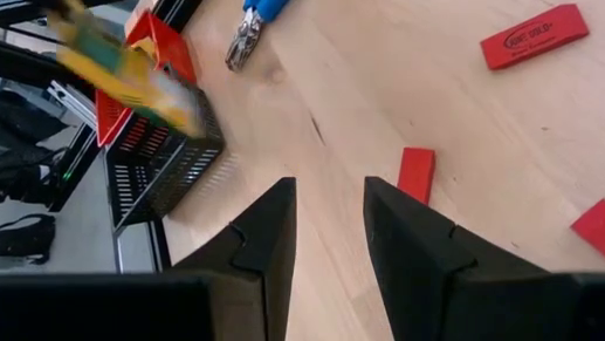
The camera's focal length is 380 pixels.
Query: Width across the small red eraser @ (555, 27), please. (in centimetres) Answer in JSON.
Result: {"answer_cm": 2}
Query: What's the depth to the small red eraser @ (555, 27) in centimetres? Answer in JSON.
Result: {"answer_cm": 20}
